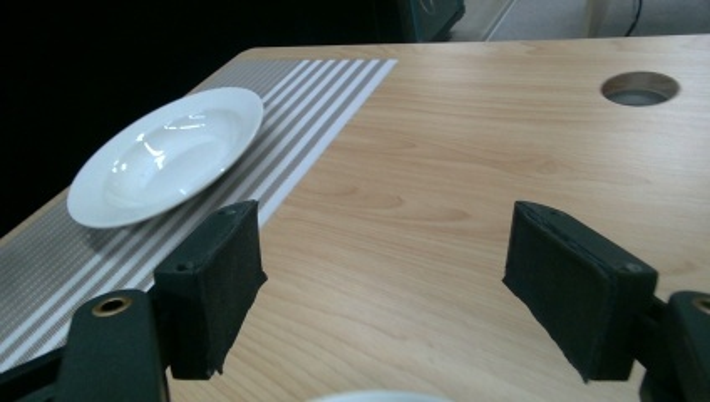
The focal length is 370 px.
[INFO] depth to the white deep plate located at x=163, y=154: 16.4 inches
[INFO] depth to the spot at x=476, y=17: 72.1 inches
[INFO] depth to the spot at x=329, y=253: 10.3 inches
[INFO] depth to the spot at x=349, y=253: 10.1 inches
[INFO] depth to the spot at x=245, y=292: 3.4 inches
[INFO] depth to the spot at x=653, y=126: 10.1 inches
